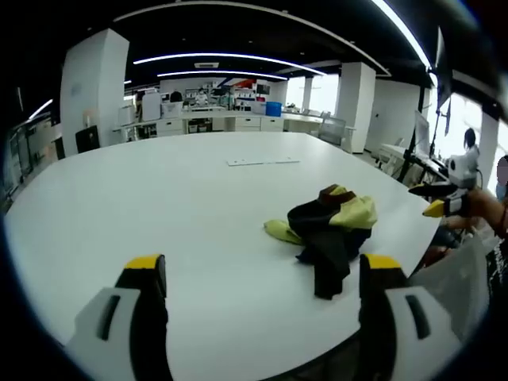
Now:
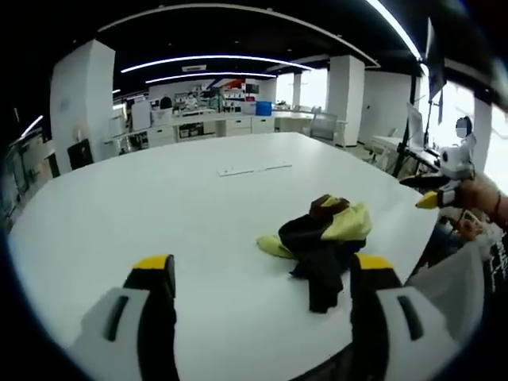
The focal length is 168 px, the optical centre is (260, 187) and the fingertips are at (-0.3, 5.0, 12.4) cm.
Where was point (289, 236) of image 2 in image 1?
[298, 220]
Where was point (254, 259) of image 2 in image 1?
[260, 243]
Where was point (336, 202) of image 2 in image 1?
[344, 192]
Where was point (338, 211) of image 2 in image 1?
[346, 200]
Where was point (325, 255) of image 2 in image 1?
[332, 240]
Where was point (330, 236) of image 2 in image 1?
[338, 222]
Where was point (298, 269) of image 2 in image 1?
[304, 254]
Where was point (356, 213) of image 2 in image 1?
[364, 203]
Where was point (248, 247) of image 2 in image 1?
[254, 232]
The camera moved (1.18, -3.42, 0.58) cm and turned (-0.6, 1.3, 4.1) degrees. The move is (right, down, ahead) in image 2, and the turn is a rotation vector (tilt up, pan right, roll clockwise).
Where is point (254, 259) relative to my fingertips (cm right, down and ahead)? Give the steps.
Match in image 1: (260, 243)
Lens distortion: too large to triangulate
Estimated depth ≈ 28.4 cm
Right of the camera ≈ -1.1 cm
Down from the camera ≈ 12.9 cm
From the fingertips = (right, down, depth) - fingertips = (-1.1, 12.9, 28.4) - (-0.3, 5.0, 12.4) = (-0.8, 7.9, 16.0) cm
Would the fingertips close on that exact spot? no
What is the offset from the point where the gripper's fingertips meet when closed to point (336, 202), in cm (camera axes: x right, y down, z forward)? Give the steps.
Match in image 1: (344, 192)
Lens distortion: too large to triangulate
Estimated depth ≈ 29.3 cm
Right of the camera ≈ 14.3 cm
Down from the camera ≈ 2.9 cm
From the fingertips = (right, down, depth) - fingertips = (14.3, 2.9, 29.3) - (-0.3, 5.0, 12.4) = (14.6, -2.1, 16.9) cm
Would the fingertips close on that exact spot? no
